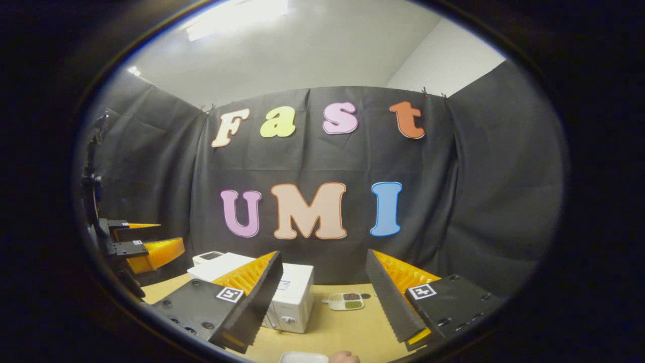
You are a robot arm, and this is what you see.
Seen from the camera, the spot at pixel x=364, y=65 lies at a depth of 168.8 cm.
The distance from the camera to the microwave at x=292, y=297 is 34.5 cm.
The camera sees the small white dish at x=345, y=301 at a depth of 55.8 cm.
The spot at pixel x=280, y=191 is at a depth of 81.0 cm.
Along the camera's viewing axis, the spot at pixel x=333, y=102 is 86.9 cm out.
From the viewpoint of this photo, the spot at pixel x=385, y=195 is 77.0 cm away.
The estimated depth of the spot at pixel x=360, y=230 from the camera is 76.1 cm.
